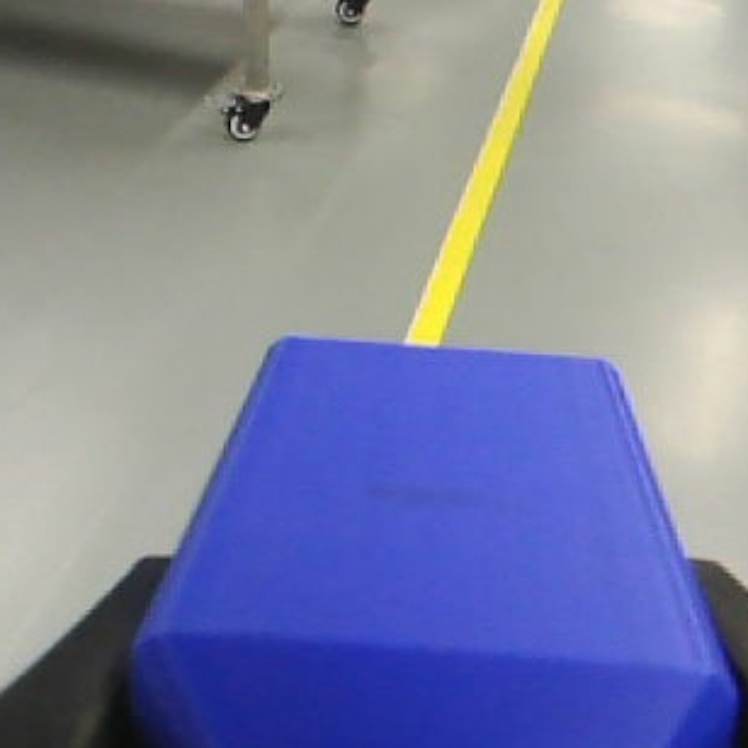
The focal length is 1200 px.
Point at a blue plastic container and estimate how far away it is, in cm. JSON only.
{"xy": [431, 664], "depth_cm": 9.3}
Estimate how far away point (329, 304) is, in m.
2.004
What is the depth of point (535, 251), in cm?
219.9
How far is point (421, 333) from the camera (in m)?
1.934
